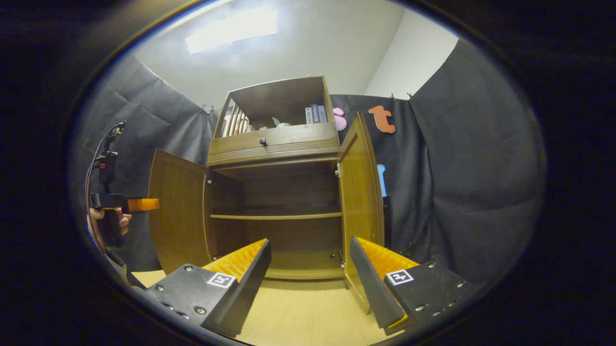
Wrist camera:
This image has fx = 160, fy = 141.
what's the real distance the spot at pixel (386, 108) to the brown wooden shoe cabinet located at (277, 144)
[A] 74.3 cm [B] 224.5 cm [C] 155.3 cm [D] 107.5 cm
[D] 107.5 cm
What's farther from the viewpoint: the brown wooden shoe cabinet located at (277, 144) or the spot at pixel (313, 107)?
[A] the brown wooden shoe cabinet located at (277, 144) [B] the spot at pixel (313, 107)
[B] the spot at pixel (313, 107)
Is the spot at pixel (386, 108) more distant from the camera than 60 cm?
[A] No [B] Yes
[B] Yes
How far back from the lens is the spot at pixel (378, 163)?
[A] 211.3 cm [B] 98.7 cm
[B] 98.7 cm
